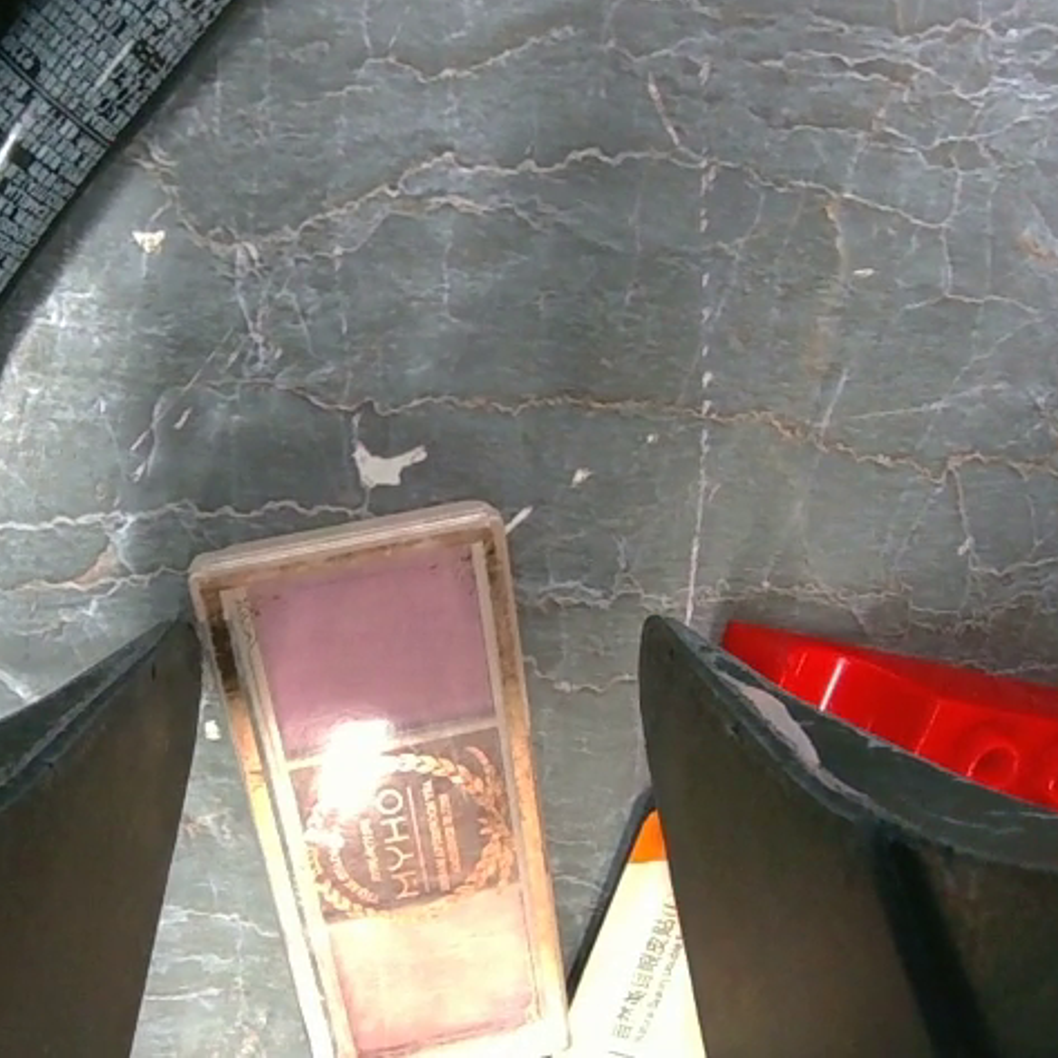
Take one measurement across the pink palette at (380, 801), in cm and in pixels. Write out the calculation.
True size: about 4.6 cm
Endpoints: (258, 826), (531, 772)
Size in pixels = sqrt((531 - 258)^2 + (826 - 772)^2) = 278 px
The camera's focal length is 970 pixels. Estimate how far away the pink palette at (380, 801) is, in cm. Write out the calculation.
Distance from the camera = focal length * true size / size in pixels = 970 * 4.6 / 278 = 16.1 cm
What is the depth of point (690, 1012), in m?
0.185
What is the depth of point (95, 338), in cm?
13.6
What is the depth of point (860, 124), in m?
0.141
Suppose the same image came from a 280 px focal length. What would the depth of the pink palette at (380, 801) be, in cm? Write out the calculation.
Distance from the camera = focal length * true size / size in pixels = 280 * 4.6 / 278 = 4.6 cm
